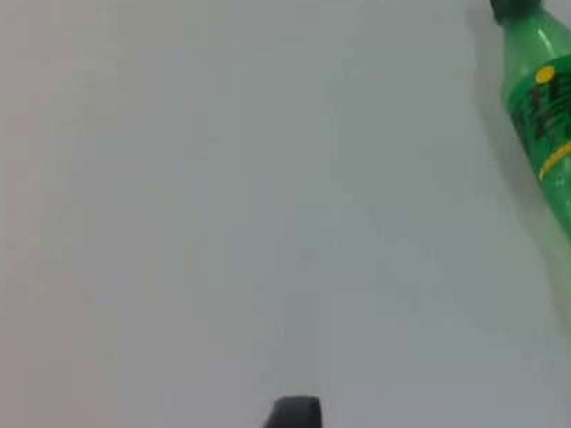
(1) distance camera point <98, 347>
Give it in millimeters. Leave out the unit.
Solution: 441
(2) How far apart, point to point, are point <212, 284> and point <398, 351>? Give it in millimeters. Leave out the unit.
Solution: 105
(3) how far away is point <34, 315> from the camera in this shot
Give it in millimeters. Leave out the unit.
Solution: 452
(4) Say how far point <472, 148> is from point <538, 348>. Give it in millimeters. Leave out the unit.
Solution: 131
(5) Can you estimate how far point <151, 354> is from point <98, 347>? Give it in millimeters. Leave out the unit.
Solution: 27
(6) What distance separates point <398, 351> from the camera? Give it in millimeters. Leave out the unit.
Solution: 435
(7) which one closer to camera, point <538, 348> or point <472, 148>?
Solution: point <538, 348>
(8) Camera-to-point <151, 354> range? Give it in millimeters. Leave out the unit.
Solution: 438
